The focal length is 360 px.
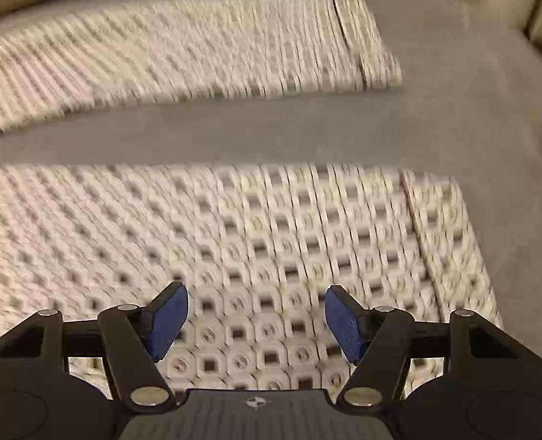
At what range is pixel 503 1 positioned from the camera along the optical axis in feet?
3.62

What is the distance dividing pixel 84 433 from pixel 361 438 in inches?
1.77

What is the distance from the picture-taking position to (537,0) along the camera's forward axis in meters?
1.06

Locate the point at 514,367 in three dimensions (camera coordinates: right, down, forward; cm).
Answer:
(4.8, 3.0, 5.5)

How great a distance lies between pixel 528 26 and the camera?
3.891 ft

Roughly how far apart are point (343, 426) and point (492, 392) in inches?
1.12

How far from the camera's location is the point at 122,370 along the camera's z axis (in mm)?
60

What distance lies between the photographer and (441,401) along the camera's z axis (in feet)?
0.17

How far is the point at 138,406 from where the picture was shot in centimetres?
5.1

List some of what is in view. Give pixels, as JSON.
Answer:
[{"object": "hemmed cuff", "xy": [444, 240]}]

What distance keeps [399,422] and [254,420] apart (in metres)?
0.02

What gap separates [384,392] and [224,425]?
2.8cm

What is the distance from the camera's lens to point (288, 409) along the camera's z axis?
0.06 meters

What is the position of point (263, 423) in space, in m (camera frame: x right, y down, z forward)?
(-0.001, 0.033, 0.053)

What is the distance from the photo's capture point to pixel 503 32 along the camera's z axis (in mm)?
330
